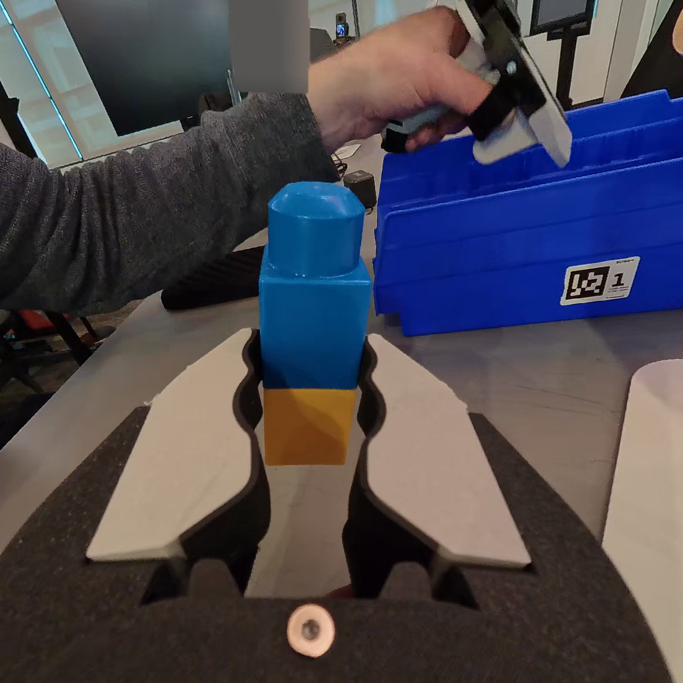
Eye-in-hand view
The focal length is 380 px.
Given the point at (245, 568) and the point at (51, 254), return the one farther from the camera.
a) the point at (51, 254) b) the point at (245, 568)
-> a)
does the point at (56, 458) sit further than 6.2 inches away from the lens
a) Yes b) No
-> a)
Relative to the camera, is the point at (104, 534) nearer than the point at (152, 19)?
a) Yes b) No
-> a)
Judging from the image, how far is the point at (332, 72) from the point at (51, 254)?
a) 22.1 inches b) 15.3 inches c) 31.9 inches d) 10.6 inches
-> d)
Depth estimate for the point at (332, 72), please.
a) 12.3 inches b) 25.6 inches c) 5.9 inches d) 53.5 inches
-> a)
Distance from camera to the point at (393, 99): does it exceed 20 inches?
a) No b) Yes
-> a)
